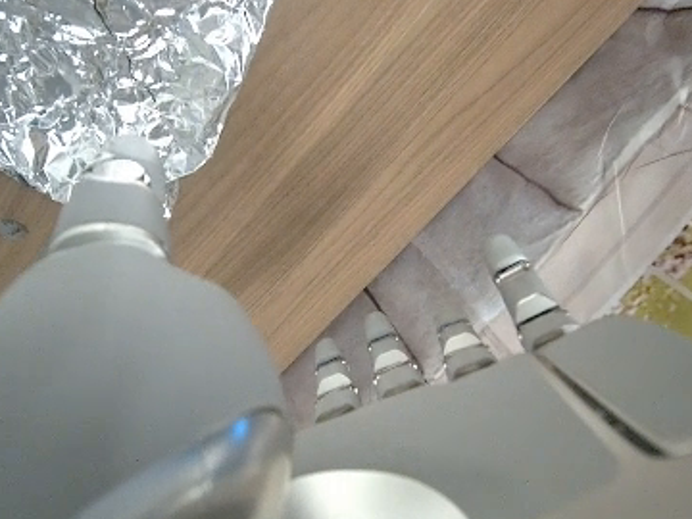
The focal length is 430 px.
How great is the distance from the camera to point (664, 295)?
0.30m

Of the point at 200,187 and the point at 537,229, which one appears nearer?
the point at 200,187

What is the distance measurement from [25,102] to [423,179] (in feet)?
0.97

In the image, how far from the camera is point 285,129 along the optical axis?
12.17 inches

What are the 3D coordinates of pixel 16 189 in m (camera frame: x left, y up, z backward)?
(0.192, 0.037, -0.253)

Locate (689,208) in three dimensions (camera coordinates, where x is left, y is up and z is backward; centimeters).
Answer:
(-24.2, 3.2, -30.0)

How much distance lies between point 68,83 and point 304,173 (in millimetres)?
158

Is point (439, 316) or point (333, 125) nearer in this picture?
point (333, 125)

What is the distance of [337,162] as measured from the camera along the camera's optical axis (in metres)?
0.35

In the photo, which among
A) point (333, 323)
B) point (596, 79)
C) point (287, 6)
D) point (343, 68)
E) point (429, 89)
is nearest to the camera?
point (287, 6)

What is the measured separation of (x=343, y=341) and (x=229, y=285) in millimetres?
154

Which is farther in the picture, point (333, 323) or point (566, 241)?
point (333, 323)

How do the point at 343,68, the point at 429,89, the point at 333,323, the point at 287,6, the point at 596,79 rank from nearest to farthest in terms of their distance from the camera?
1. the point at 287,6
2. the point at 343,68
3. the point at 429,89
4. the point at 596,79
5. the point at 333,323

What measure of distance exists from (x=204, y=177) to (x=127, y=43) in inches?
3.51

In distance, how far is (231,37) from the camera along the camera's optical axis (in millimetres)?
246

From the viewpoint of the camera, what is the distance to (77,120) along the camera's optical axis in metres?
0.24

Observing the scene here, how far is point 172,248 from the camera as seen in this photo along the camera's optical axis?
1.070 ft

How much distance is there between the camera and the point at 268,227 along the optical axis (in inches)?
13.94

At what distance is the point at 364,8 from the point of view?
283mm

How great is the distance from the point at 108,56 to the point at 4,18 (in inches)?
1.69

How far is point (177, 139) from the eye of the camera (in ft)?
0.85

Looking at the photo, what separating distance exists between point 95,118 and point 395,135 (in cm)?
21.4

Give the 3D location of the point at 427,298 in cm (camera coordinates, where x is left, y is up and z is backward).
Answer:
(-8.1, -3.7, -42.3)
